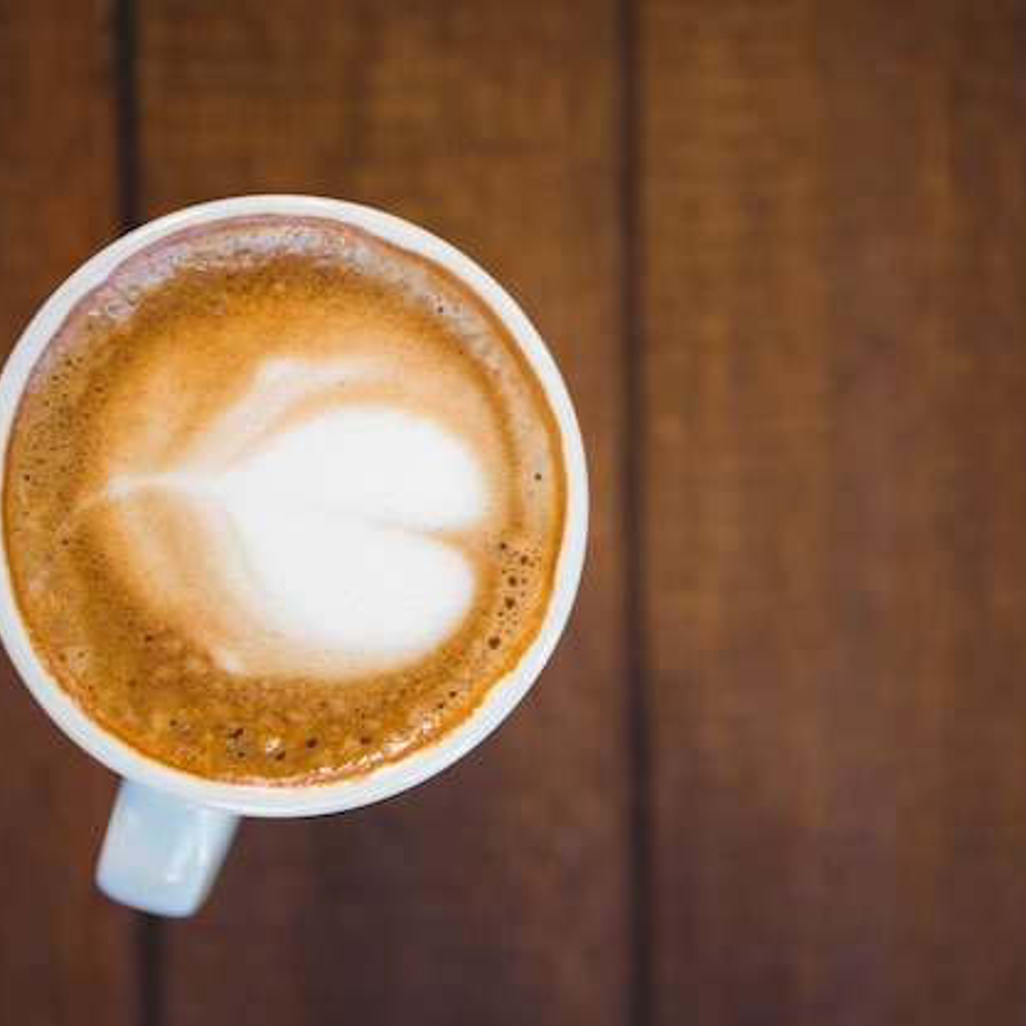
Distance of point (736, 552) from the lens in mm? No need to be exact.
333mm
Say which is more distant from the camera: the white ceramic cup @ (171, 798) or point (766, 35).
point (766, 35)
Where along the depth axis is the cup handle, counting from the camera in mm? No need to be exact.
285mm
